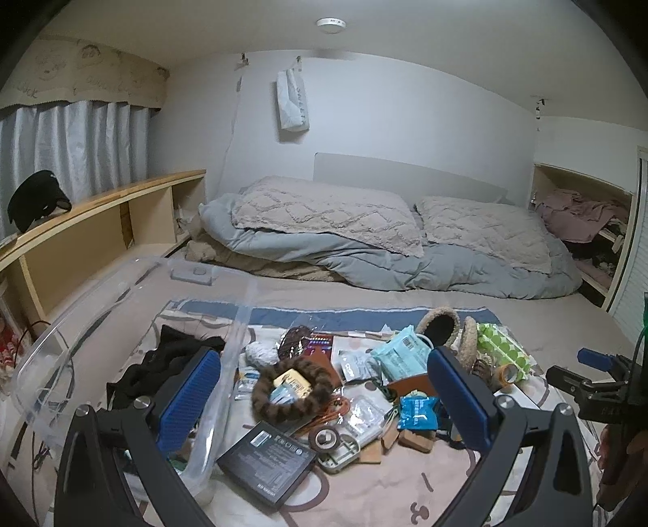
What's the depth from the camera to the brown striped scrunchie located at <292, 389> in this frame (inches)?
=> 15.4 in
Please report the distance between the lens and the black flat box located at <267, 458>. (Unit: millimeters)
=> 259 mm
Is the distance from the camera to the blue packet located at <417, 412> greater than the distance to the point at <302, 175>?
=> nope
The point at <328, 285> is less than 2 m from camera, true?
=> yep
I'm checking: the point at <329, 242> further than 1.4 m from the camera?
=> nope
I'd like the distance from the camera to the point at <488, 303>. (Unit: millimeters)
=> 739 mm
